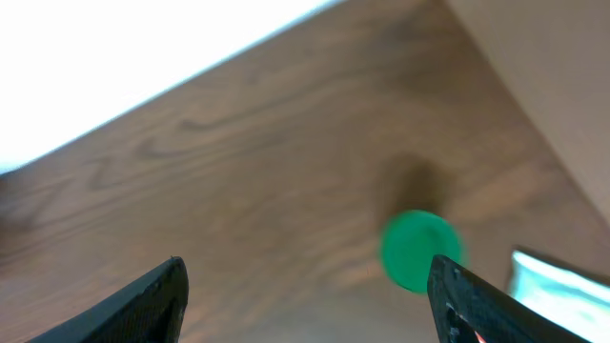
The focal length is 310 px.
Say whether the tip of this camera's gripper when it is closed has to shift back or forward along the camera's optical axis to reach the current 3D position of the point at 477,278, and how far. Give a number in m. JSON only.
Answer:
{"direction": "back", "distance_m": 0.019}

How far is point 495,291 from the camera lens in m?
0.07

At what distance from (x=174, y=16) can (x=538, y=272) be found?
1.583 ft

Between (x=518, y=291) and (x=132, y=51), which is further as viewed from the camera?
(x=132, y=51)

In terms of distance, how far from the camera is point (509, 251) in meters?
0.30

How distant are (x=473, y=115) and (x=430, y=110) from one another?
4.6 cm

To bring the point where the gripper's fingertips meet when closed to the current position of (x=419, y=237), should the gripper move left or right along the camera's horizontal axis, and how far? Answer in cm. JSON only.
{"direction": "right", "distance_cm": 10.1}

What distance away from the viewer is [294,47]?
17.16 inches

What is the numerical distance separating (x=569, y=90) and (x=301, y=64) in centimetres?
29.2

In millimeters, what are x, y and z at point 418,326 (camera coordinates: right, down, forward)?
(118, 158, 310)

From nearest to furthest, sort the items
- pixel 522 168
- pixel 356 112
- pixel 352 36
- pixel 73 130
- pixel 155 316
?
pixel 155 316 < pixel 522 168 < pixel 356 112 < pixel 352 36 < pixel 73 130

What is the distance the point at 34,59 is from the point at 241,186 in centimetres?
28.5

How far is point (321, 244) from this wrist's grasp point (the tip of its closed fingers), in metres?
0.27

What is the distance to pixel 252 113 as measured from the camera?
425 mm

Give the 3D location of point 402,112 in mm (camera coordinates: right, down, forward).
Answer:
(120, -68, 370)

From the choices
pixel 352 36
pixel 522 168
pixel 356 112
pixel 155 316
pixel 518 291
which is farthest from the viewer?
pixel 352 36

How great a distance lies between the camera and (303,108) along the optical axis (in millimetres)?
407

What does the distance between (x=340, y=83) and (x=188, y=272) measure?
0.31 meters

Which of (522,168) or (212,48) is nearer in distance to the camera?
(522,168)

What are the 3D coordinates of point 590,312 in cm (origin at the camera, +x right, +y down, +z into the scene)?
(24.4, 12.1, 26.1)

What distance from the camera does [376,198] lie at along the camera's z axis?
353mm

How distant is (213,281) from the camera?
0.38 metres

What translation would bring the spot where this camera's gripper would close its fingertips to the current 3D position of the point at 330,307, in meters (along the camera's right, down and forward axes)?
(0.031, 0.115, 0.242)

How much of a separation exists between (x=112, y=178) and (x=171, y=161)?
10.2cm

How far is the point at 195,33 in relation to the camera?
1.342ft

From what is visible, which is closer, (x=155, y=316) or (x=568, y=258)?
(x=155, y=316)

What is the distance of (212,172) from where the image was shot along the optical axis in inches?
16.46
